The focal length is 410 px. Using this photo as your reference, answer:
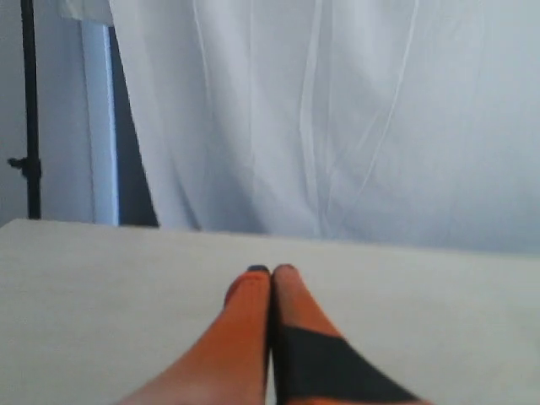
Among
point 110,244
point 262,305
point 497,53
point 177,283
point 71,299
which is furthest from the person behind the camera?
point 497,53

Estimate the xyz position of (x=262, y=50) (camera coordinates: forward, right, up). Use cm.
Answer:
(75.6, -1.1, 24.2)

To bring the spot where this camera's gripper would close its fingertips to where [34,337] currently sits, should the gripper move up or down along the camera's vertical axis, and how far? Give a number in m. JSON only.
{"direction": "down", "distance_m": 0.132}

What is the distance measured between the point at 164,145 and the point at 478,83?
61.1 cm

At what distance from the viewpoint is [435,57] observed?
29.51 inches

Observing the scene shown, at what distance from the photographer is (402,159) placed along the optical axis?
822 millimetres

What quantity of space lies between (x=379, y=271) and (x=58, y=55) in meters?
0.866

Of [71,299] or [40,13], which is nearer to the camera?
[71,299]

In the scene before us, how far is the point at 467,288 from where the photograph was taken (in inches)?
24.11

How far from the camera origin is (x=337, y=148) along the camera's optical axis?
0.819 m

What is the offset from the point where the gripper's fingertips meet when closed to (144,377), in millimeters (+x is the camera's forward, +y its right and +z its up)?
(285, -121, -155)

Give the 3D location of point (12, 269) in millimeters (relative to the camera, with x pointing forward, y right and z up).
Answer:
(573, -350, -117)

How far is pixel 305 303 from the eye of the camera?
0.093m

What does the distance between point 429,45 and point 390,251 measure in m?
0.369

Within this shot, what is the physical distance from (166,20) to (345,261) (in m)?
0.529

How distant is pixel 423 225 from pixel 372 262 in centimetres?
26.0

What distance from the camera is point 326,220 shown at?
2.867 ft

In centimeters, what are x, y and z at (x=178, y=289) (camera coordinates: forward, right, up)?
(55.0, -11.9, -14.0)

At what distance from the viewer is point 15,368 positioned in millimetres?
403

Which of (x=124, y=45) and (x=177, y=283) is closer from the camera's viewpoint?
(x=177, y=283)

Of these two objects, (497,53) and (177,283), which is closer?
(177,283)

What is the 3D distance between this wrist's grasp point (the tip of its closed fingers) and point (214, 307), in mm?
422

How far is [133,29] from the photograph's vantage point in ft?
2.531

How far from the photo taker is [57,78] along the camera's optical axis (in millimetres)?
994

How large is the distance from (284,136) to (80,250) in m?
0.412

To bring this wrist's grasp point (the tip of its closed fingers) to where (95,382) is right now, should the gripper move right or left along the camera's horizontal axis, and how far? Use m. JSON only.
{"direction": "left", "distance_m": 0.164}

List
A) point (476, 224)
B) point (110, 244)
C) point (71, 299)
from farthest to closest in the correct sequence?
point (476, 224) > point (110, 244) > point (71, 299)
